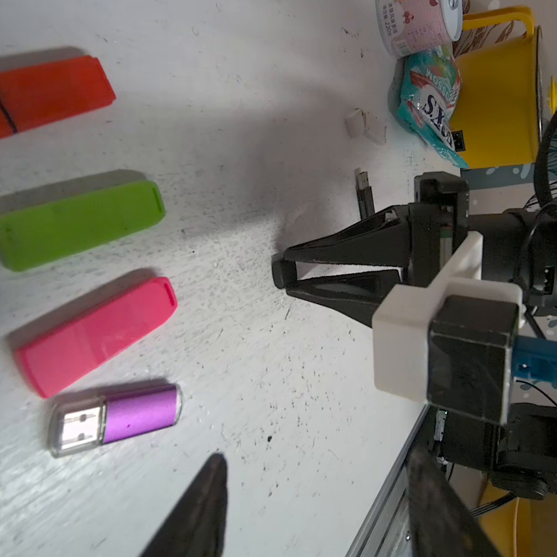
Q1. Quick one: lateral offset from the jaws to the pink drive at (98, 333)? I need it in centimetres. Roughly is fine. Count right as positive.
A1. -8

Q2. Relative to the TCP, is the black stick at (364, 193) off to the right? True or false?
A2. true

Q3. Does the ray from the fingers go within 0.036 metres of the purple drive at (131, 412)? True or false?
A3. false

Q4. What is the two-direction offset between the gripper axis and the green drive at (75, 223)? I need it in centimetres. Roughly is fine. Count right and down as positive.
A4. [-8, -4]

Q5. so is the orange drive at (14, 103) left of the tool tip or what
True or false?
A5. true

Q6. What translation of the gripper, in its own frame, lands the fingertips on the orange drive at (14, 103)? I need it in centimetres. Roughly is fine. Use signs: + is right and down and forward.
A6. [-9, -8, 6]

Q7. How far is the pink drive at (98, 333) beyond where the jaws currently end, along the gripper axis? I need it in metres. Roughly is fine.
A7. 0.05

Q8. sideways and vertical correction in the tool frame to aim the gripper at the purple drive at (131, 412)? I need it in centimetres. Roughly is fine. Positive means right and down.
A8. [-7, 3]

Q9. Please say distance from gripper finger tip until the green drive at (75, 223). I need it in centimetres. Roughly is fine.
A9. 11

